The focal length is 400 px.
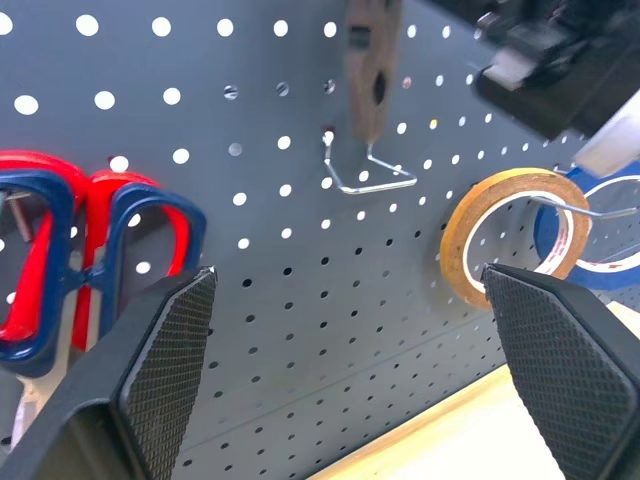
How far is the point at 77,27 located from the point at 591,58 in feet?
0.516

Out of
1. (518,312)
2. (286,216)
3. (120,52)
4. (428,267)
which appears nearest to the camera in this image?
(518,312)

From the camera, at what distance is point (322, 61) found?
178 mm

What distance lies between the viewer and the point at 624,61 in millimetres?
93

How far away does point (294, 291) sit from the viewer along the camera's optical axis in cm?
23.1

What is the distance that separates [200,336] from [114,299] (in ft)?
0.285

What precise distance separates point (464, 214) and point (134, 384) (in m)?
0.224

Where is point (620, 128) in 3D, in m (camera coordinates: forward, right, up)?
(0.097, 0.075, 0.029)

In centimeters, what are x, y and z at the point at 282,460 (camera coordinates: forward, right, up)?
(30.1, -2.9, -16.9)

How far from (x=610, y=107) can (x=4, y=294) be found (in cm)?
21.3

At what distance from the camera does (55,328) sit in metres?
0.151

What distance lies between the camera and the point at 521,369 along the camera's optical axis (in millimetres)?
87

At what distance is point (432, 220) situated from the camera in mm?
262

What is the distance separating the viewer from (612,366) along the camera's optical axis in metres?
0.062

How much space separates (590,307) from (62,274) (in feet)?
0.535

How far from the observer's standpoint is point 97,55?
5.45 inches

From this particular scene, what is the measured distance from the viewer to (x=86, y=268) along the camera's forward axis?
152 millimetres

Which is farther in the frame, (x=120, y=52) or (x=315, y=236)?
(x=315, y=236)

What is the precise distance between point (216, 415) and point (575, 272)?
0.938ft

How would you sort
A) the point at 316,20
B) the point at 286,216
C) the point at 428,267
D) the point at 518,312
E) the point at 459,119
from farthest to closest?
the point at 428,267 → the point at 459,119 → the point at 286,216 → the point at 316,20 → the point at 518,312

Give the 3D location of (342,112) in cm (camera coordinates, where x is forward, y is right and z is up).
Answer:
(19.4, 1.1, 6.4)

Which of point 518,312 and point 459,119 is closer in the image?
point 518,312

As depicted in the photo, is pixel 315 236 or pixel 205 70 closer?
pixel 205 70
